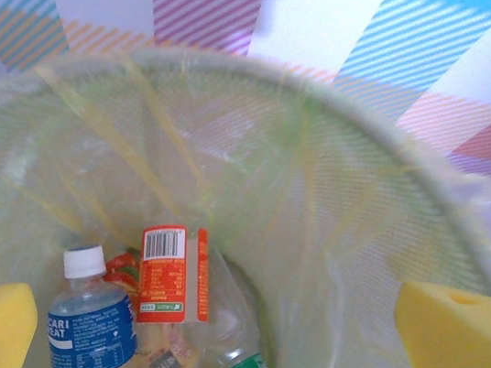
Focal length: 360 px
Q1. If the image is covered over from the bottom upward, is the orange-labelled bottle at (173, 276) hidden before the white-capped bottle at (90, 334)?
A1. No

Q2. Imagine arms parked at each side of the frame. Which arm, left or right, would need to stretch more to reach the white-capped bottle at (90, 334)?
A2. Right

Q3. If you packed items into a bag while scanning the picture left to right, would the orange-labelled bottle at (173, 276) go in after the white-capped bottle at (90, 334)?
A3. Yes

